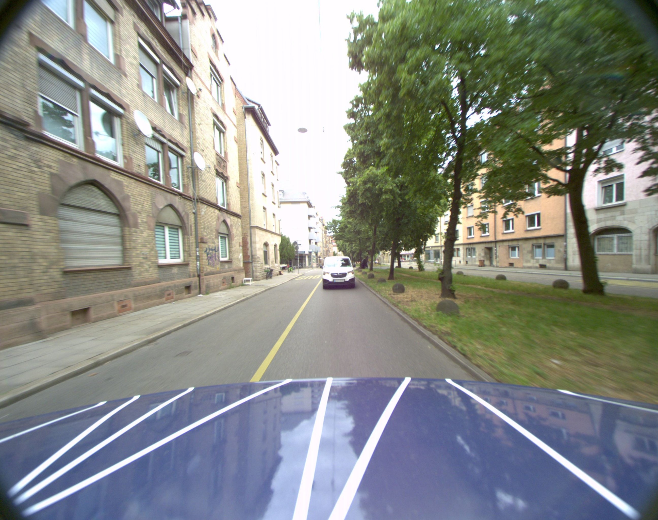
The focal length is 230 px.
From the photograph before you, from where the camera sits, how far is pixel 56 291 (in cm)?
565

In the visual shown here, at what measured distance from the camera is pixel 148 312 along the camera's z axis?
326 inches

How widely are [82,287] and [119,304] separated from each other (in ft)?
3.83

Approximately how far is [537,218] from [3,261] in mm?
30464

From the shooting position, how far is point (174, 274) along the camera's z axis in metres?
9.81

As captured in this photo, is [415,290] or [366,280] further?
[366,280]

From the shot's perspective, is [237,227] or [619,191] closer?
[237,227]

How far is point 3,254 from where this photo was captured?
458 cm

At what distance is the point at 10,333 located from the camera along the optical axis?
4561 mm

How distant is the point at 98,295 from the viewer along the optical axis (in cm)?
664

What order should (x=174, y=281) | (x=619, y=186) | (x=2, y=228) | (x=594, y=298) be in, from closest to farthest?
(x=2, y=228) < (x=594, y=298) < (x=174, y=281) < (x=619, y=186)

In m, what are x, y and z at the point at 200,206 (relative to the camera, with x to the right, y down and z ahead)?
(-6.43, -2.75, 11.41)

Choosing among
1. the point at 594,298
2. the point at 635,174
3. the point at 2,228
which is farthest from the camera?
the point at 635,174

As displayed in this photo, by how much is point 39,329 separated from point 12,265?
1439 mm

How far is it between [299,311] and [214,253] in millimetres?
7475

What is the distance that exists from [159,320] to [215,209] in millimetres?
7477

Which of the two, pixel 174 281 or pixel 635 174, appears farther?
pixel 635 174

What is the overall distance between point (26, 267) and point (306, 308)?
6.71 m

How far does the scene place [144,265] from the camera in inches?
325

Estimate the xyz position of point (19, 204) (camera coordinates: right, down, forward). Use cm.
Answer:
(-650, -121, 483)

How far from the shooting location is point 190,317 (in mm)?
7424

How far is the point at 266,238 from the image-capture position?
2243 cm

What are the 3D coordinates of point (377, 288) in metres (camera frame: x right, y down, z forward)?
(2.52, 1.35, 12.34)
